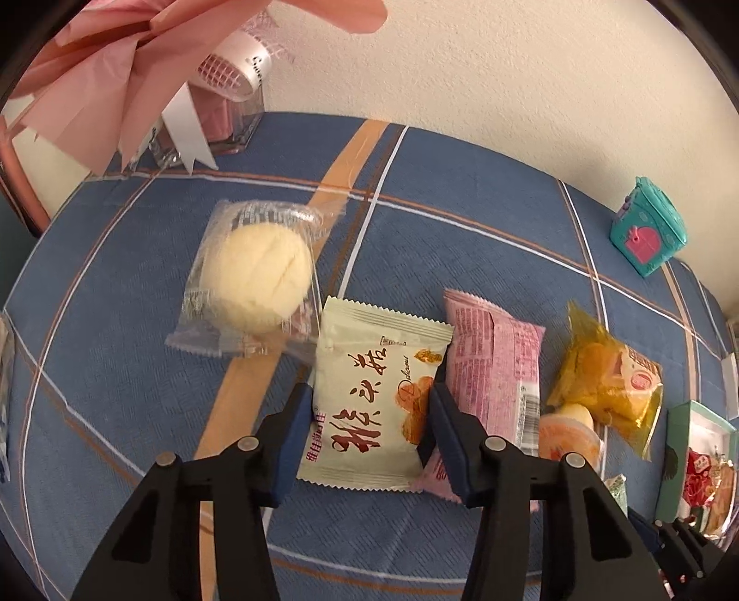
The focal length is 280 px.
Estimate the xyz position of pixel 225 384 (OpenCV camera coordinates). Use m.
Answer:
(-0.075, 0.035, 0.132)

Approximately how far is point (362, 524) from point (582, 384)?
13.5 centimetres

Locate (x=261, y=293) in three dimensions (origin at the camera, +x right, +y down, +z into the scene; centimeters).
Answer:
(-4.6, -1.0, 11.6)

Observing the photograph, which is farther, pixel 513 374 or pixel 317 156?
pixel 317 156

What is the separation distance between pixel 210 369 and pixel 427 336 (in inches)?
4.53

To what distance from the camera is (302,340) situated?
145 millimetres

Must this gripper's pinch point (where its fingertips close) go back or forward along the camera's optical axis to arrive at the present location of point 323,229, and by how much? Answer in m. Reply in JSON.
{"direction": "forward", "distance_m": 0.050}

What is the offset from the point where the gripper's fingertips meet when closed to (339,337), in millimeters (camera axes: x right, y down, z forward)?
(-13, -26, 2)

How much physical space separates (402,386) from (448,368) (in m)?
0.025

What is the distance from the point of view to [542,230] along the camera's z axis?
0.204 m

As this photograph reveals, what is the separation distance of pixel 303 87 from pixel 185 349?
1.005 ft

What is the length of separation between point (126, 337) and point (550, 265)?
1.016ft

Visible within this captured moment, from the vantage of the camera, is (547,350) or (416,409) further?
(547,350)

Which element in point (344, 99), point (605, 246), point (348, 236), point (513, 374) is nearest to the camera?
point (513, 374)

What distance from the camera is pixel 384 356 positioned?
0.421 ft

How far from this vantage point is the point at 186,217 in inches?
7.16

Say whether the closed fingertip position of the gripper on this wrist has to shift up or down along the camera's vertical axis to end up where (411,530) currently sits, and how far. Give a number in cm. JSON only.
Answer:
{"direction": "down", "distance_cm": 6.8}

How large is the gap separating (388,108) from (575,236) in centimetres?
24.0

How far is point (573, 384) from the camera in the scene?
12.2 centimetres

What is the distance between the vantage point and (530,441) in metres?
0.099

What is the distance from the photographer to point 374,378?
0.402 ft

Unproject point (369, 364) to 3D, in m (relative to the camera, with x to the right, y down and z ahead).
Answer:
(0.001, 0.021, 0.126)

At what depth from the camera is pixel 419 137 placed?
0.833ft

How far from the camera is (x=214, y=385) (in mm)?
131

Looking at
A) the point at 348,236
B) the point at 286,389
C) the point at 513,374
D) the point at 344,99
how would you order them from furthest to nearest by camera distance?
1. the point at 344,99
2. the point at 348,236
3. the point at 286,389
4. the point at 513,374

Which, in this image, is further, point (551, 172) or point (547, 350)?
point (551, 172)

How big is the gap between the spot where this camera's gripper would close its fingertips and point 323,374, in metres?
0.023
